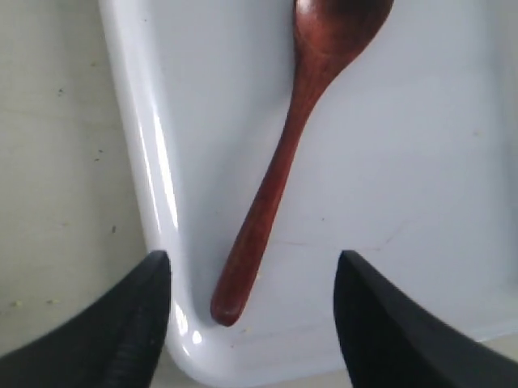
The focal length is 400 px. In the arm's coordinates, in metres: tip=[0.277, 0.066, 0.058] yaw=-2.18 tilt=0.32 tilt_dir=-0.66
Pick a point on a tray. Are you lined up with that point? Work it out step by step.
Tray: pixel (403, 177)
Spot straight below the gripper: (251, 240)
Offset right in the picture ~ 0.074 m
Offset up in the picture ~ 0.031 m
Picture right, in the arm's axes = (cos(yaw), sin(yaw)) = (cos(-2.18), sin(-2.18)) = (-0.572, -0.820)
Picture up, in the arm's axes = (-sin(yaw), cos(yaw)) = (0.820, -0.572)
Move = offset right * picture right + offset up * picture up = 0.074 * (-0.572, -0.820) + 0.031 * (0.820, -0.572) = (-0.017, -0.078) m
Target = tip + move = (0.277, 0.066) + (-0.017, -0.078) = (0.260, -0.012) m
Length of the move = sqrt((-0.017)**2 + (-0.078)**2) = 0.080 m
Lined up (within 0.02 m)? 0.080 >= 0.02, so no
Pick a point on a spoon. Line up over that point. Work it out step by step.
Spoon: pixel (333, 30)
Spot straight below the gripper: (251, 240)
Offset right in the picture ~ 0.035 m
Offset up in the picture ~ 0.096 m
Picture right, in the arm's axes = (cos(yaw), sin(yaw)) = (cos(-2.18), sin(-2.18)) = (-0.572, -0.820)
Picture up, in the arm's axes = (-sin(yaw), cos(yaw)) = (0.820, -0.572)
Move = offset right * picture right + offset up * picture up = 0.035 * (-0.572, -0.820) + 0.096 * (0.820, -0.572) = (0.059, -0.084) m
Target = tip + move = (0.277, 0.066) + (0.059, -0.084) = (0.336, -0.018) m
Length of the move = sqrt(0.059**2 + (-0.084)**2) = 0.103 m
Lined up before moving (within 0.02 m)? 0.103 >= 0.02, so no
